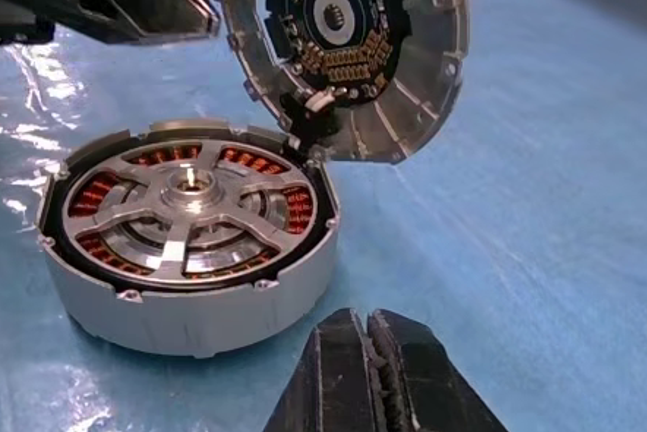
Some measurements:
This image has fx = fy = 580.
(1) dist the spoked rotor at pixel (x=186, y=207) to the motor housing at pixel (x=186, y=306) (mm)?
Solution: Around 38 mm, point to point.
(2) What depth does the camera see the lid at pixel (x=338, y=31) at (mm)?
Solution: Roughly 169 mm.
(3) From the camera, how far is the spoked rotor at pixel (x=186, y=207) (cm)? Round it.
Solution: Around 17 cm.
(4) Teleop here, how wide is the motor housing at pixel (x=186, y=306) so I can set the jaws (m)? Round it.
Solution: 0.08 m or so.
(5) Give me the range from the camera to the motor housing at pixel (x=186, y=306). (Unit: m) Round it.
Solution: Its depth is about 0.15 m.
